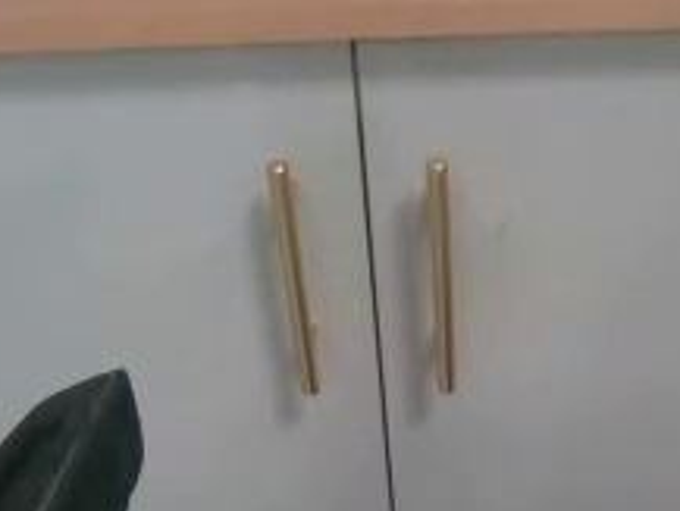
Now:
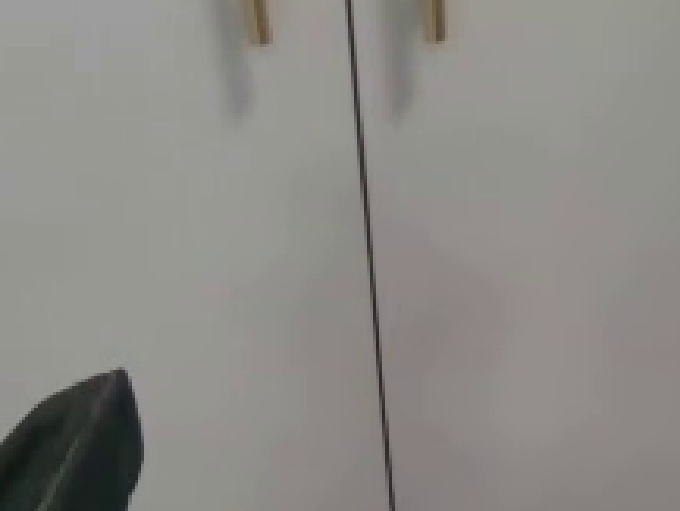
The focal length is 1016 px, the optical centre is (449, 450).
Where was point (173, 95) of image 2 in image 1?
[237, 411]
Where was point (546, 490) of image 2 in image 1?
out of view
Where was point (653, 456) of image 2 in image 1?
out of view
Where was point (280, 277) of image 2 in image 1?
out of view
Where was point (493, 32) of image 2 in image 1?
[492, 370]
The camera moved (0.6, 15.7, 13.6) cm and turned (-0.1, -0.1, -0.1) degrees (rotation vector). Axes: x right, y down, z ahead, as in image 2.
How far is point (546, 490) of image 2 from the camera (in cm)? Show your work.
Match in image 1: out of view, so can't triangulate
Depth by eye ~ 72.7 cm
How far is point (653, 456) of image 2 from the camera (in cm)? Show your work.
Match in image 1: out of view, so can't triangulate
Depth by eye ~ 70.5 cm
